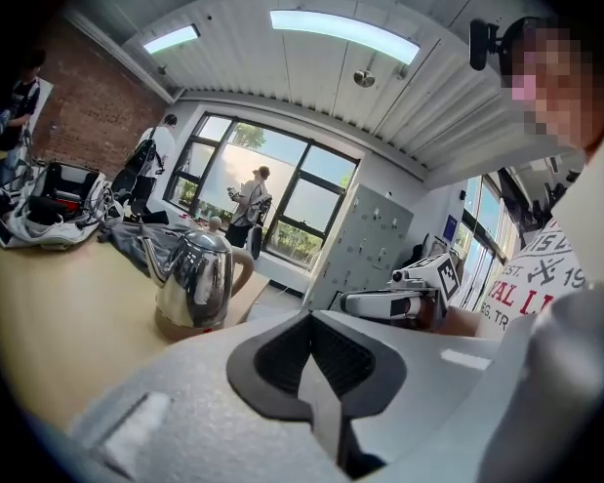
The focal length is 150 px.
(1) Please report the distance between the lens and the spot at pixel x=374, y=173.
Solution: 2.12 meters.
(2) please estimate depth for the spot at pixel x=364, y=236
Solution: 1.76 meters.
(3) Which object lies further away from the lens, the spot at pixel x=288, y=281 or the spot at pixel x=428, y=307?
Solution: The spot at pixel x=288, y=281.
(4) At what distance from the camera does the spot at pixel x=238, y=160 appear?
Solution: 2.48 meters.
(5) Is it the case that the spot at pixel x=417, y=177 is closer to the camera than the spot at pixel x=201, y=192? Return a boolean.
Solution: True
(6) Checking: how far is the spot at pixel x=374, y=173 from the spot at pixel x=428, y=307?
Solution: 2.51 meters.
